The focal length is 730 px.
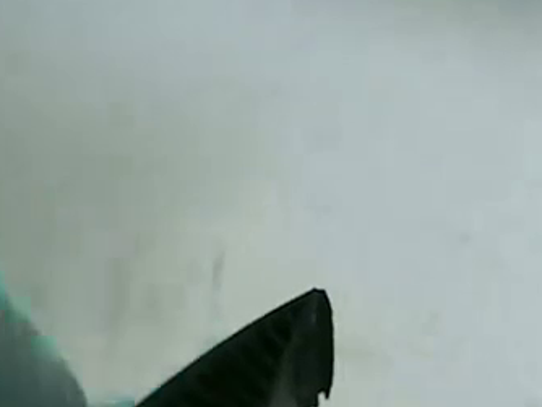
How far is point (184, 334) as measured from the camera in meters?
0.260

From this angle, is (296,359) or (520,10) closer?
(296,359)

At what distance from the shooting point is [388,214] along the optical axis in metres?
0.276

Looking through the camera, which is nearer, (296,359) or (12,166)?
(296,359)

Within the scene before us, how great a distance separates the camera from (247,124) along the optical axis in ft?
0.926

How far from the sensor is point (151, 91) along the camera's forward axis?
0.283 m

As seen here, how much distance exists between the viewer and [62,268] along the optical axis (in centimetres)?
26.4

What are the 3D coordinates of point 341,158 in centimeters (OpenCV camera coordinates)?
(2.7, -1.8, 28.1)

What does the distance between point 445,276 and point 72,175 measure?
0.140 metres

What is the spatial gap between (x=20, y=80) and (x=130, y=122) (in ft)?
0.133

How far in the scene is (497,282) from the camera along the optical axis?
27.1cm

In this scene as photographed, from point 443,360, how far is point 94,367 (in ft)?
0.395

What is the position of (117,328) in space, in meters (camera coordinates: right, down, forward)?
(-0.051, 0.042, 0.259)

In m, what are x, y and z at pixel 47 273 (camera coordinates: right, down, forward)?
(-0.074, 0.024, 0.263)

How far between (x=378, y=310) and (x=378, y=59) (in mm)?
102

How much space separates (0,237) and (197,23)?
106 mm

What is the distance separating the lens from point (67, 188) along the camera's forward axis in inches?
10.68

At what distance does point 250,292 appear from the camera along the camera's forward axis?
0.265 meters

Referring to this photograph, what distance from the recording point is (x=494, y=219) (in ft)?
0.912

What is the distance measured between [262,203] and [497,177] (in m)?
0.094
